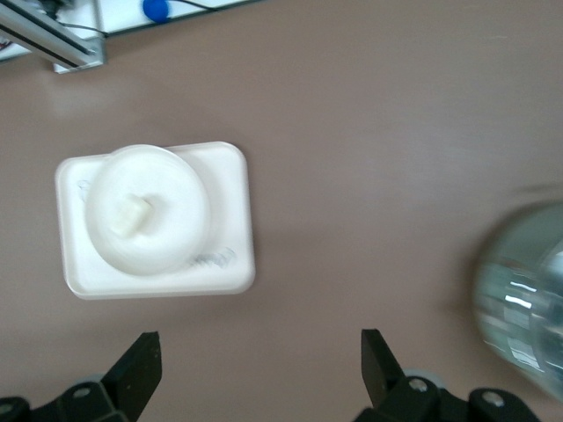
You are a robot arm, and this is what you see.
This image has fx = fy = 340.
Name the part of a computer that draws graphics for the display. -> The graphics card (GPU)
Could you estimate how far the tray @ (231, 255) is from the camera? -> 500 millimetres
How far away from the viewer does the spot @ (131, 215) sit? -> 518 millimetres
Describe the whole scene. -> A round white dish holding a small pale piece rests on a white, rounded-corner square tray or plate on a brownish surface. Part of a clear, rounded glass-like object shows at the right edge, and a metal bar and a blue item are at the top left. Two black gripper fingers reach in from the bottom.
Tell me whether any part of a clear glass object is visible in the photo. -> Yes, part of a clear, rounded glass-like object is visible at the right edge.
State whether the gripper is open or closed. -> Open
